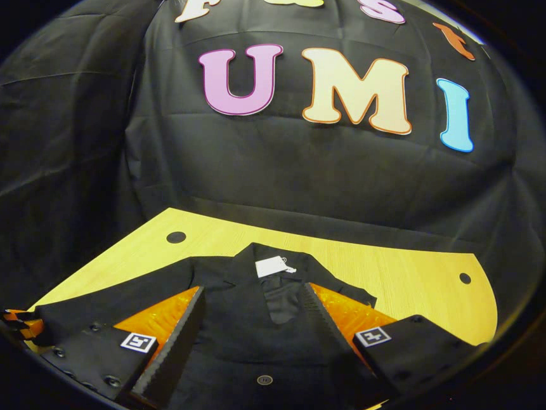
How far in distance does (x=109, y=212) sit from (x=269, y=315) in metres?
0.864

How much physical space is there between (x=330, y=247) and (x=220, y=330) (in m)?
0.366

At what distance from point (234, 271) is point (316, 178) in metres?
0.448

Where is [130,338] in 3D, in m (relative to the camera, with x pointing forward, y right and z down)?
(0.056, -0.060, 0.066)

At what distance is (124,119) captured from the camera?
2.241ft

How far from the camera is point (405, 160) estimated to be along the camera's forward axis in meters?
0.582

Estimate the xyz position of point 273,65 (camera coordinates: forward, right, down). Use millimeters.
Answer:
(548, 20, -526)

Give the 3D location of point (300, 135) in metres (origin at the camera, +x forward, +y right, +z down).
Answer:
(0.641, 0.095, -0.255)

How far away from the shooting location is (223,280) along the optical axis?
1.240 ft

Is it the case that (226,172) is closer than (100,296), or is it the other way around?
(100,296)

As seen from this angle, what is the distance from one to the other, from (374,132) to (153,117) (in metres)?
0.836

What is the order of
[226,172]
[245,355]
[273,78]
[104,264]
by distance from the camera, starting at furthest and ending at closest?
[226,172] > [273,78] > [104,264] > [245,355]

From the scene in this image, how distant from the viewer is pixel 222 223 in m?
0.604

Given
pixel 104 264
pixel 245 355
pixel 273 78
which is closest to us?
pixel 245 355

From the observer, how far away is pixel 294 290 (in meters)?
0.372

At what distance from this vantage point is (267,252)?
48.1 centimetres

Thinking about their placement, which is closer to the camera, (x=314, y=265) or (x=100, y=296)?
(x=100, y=296)

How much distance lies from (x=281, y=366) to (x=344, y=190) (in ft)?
2.014

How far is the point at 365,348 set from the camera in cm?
5.9

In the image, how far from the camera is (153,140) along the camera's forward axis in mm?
745

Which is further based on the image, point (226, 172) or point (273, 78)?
point (226, 172)

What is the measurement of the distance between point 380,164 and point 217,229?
1.845 feet

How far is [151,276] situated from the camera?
0.346 m
